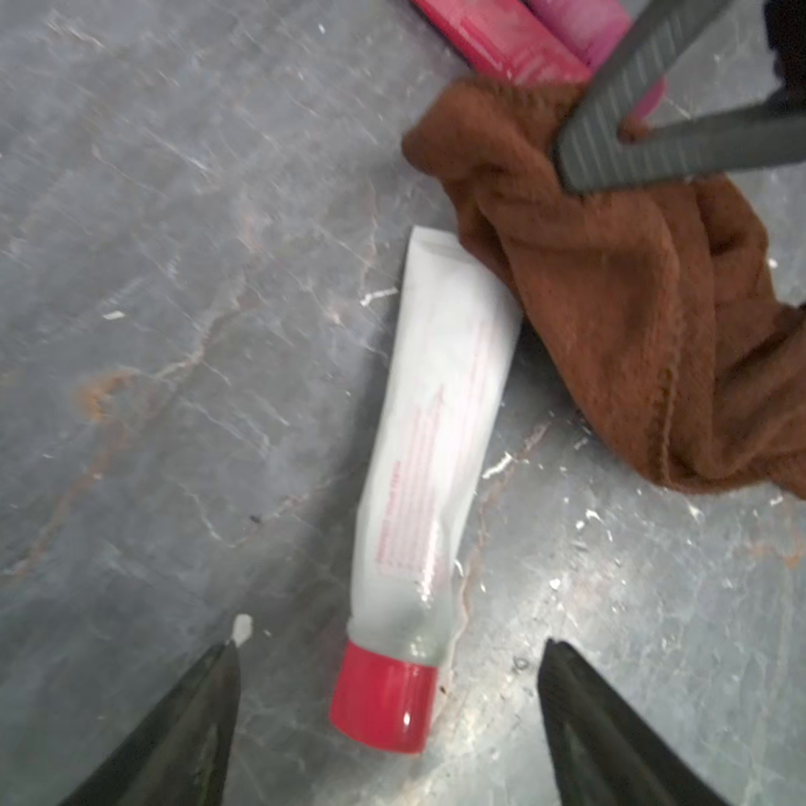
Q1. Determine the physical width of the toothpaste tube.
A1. 1.3 inches

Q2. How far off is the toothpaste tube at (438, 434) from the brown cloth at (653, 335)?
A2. 2.7 inches

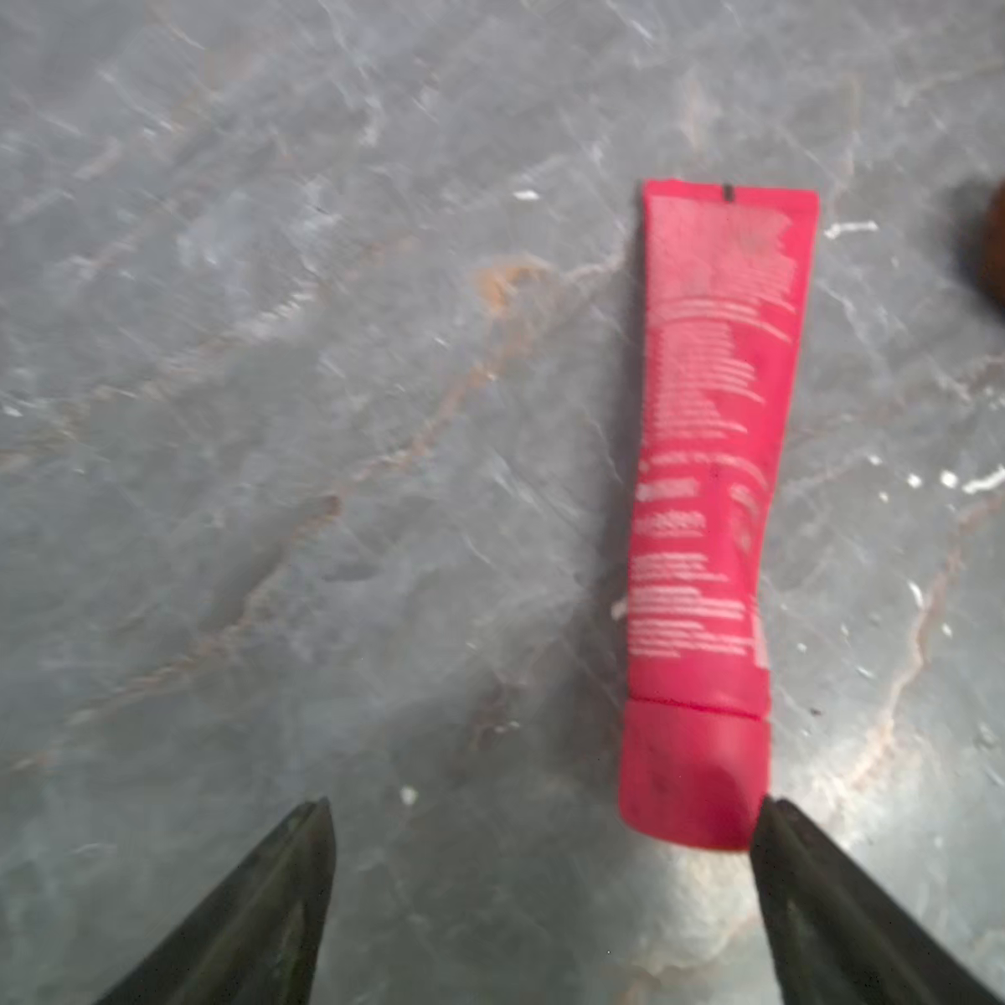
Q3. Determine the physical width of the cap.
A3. 1.1 inches

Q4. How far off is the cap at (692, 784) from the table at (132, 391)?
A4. 5.9 inches

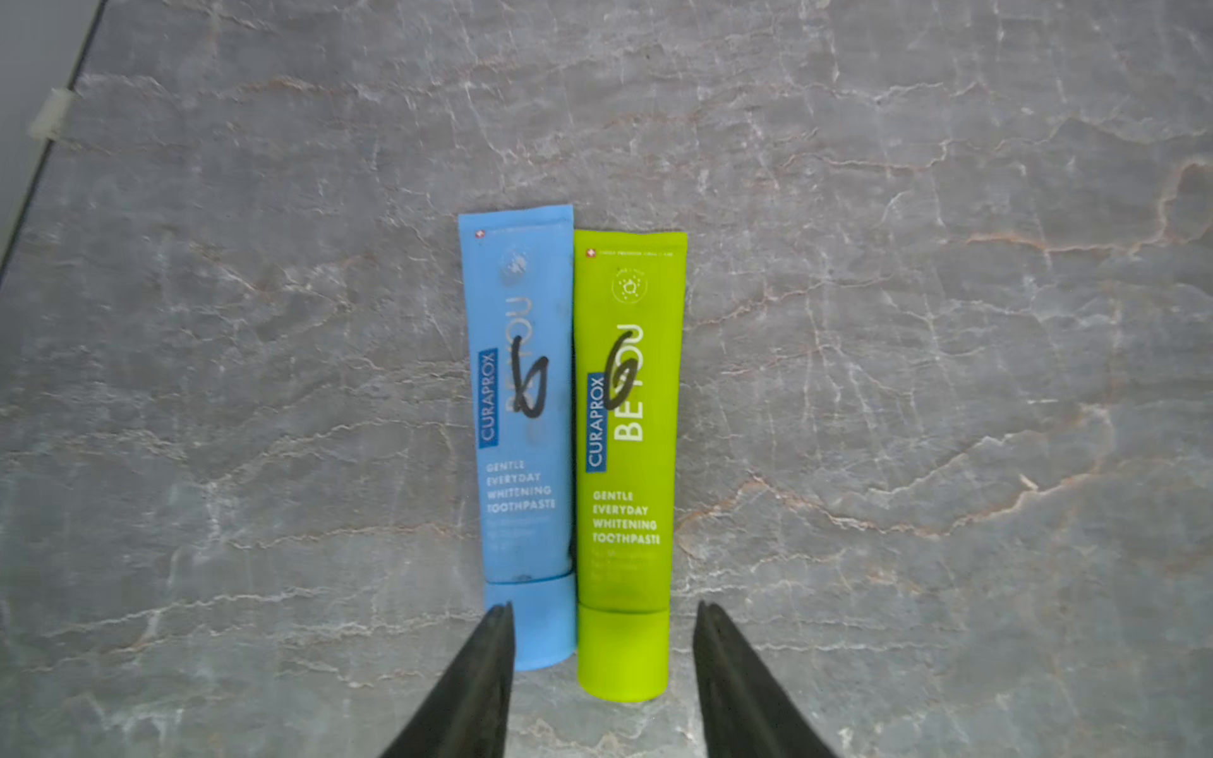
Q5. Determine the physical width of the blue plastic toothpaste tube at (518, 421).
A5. 1.2 inches

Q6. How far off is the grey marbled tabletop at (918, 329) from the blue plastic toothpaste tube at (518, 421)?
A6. 6.3 inches

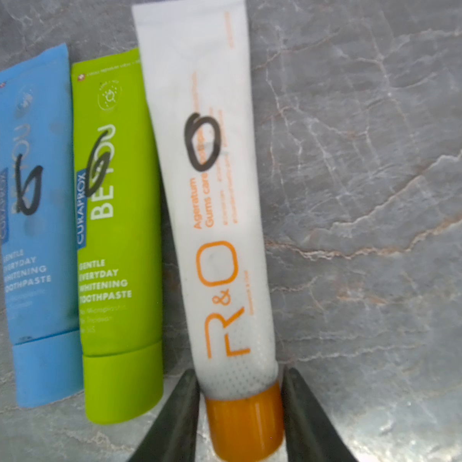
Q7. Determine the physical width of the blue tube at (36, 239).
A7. 1.3 inches

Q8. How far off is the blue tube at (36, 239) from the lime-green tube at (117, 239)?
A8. 1.4 inches

